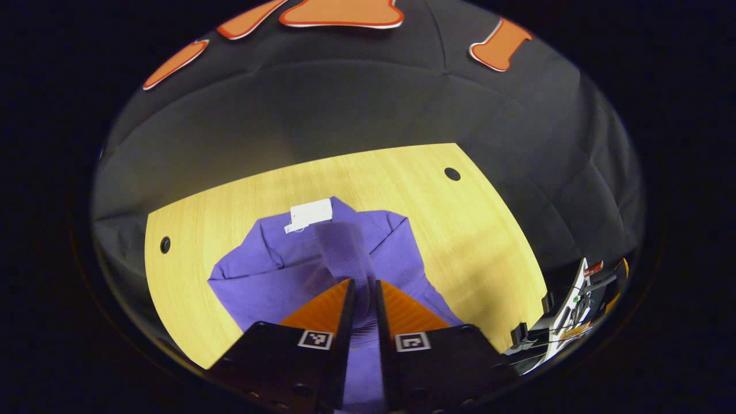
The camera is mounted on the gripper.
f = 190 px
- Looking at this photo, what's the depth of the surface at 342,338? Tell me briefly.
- 66 millimetres, roughly.
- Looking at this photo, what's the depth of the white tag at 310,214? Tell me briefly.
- 396 millimetres, roughly.
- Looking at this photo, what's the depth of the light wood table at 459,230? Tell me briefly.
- 417 millimetres, roughly.
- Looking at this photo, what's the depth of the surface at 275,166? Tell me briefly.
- 428 millimetres, roughly.
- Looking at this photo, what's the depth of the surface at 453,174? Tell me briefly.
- 519 millimetres, roughly.
